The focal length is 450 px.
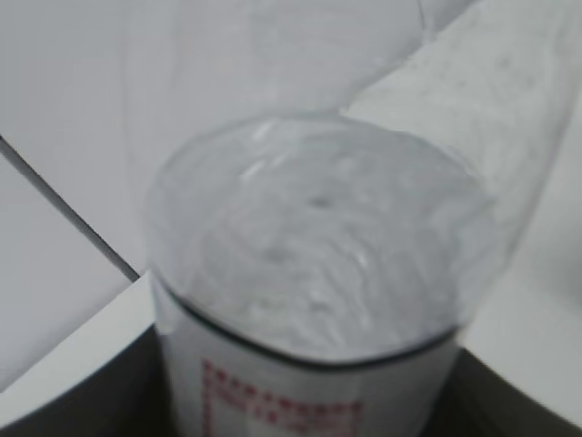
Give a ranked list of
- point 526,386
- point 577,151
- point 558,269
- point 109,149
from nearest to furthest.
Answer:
point 526,386 → point 558,269 → point 577,151 → point 109,149

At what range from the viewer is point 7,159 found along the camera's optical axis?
30.2cm

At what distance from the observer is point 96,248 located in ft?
1.174

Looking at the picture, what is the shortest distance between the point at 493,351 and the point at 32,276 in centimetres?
31.5

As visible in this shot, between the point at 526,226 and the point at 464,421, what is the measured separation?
22.0 centimetres

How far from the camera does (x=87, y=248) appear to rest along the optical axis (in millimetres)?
353

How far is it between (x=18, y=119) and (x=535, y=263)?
327 millimetres

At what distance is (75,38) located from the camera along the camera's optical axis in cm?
30.2

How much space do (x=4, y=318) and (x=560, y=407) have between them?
1.176ft

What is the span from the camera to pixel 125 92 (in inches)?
13.04

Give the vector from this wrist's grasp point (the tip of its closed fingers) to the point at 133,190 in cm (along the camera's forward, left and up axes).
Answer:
(23.1, 12.6, 4.2)

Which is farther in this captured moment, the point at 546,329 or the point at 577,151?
the point at 577,151

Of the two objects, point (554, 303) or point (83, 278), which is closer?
point (554, 303)

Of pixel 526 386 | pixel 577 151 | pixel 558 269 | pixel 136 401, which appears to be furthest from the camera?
pixel 577 151

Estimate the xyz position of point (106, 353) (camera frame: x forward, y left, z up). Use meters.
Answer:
(0.334, 0.136, -0.111)

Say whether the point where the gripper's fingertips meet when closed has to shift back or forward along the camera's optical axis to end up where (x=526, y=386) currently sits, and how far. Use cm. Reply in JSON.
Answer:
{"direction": "forward", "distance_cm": 7.9}

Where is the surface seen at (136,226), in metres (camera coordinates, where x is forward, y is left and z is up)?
(0.369, 0.127, -0.019)

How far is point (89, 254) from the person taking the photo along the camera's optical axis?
0.356 m

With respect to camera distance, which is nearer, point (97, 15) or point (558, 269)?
point (558, 269)

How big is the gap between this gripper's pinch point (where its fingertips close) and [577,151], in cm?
25.3

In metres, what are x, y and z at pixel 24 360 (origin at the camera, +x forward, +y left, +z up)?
(0.356, 0.211, -0.124)

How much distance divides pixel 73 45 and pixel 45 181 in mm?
96

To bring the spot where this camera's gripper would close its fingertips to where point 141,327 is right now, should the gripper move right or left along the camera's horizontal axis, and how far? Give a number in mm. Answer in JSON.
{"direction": "left", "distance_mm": 115}

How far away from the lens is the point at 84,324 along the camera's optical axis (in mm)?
373

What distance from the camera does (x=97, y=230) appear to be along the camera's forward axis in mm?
352

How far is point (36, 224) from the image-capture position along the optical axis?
0.327 metres

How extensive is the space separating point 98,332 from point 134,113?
174 millimetres
